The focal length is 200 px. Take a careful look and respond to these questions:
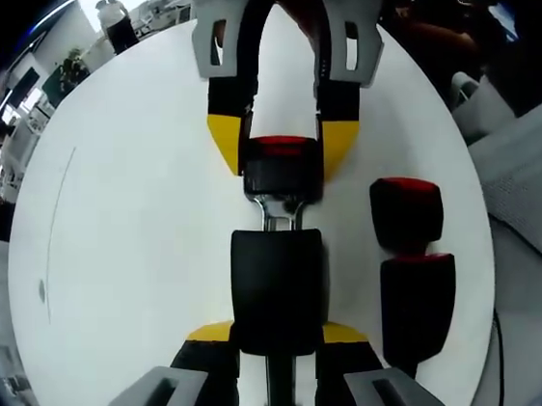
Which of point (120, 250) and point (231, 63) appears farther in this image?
point (120, 250)

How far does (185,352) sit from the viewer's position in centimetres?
6.2

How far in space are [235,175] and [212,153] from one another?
1.63 inches

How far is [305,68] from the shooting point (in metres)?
0.201

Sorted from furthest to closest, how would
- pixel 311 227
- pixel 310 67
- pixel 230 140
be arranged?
pixel 310 67 → pixel 311 227 → pixel 230 140

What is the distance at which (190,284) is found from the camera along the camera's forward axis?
0.432 ft

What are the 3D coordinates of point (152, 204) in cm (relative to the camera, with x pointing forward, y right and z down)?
(15.7, -10.2, -0.1)

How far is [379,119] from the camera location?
0.551 ft

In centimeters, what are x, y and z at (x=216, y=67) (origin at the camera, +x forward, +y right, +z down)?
(9.0, -2.9, -7.4)

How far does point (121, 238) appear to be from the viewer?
150mm

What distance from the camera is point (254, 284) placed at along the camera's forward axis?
0.318ft

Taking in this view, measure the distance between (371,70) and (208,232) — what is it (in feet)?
0.483

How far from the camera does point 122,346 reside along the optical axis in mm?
115

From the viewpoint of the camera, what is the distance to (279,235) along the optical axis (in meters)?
0.105

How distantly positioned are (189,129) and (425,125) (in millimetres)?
245

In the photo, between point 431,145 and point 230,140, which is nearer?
point 230,140

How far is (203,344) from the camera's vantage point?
0.228 feet

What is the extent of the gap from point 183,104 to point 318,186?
0.578ft

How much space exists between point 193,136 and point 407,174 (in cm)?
19.5

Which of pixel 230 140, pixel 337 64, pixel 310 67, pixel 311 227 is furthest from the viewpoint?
pixel 310 67

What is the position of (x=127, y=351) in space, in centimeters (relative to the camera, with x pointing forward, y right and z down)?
(11.3, -13.2, 12.8)

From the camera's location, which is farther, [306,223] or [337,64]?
[306,223]

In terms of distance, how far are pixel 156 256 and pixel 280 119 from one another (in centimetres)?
15.6
